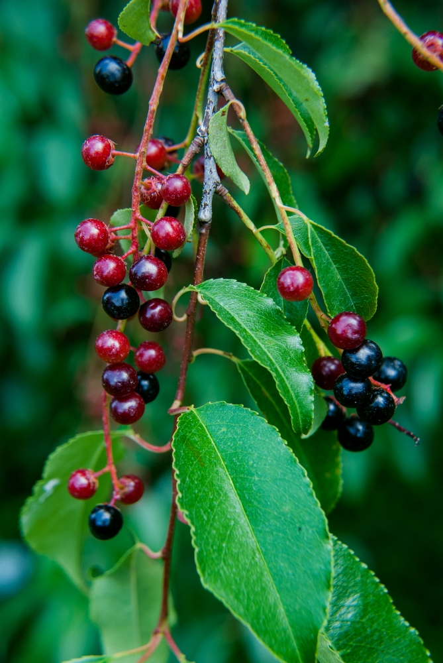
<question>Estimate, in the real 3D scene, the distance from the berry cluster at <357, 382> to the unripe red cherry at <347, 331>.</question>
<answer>1.1 cm</answer>
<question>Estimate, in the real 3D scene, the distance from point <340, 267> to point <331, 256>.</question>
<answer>0.3 cm</answer>
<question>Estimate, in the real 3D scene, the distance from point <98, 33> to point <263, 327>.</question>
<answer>9.7 cm</answer>
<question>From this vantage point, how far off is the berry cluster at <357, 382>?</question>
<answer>17.5 cm</answer>
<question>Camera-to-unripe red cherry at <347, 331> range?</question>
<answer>17.2 cm</answer>
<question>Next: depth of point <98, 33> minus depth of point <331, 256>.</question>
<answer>3.2 cm</answer>
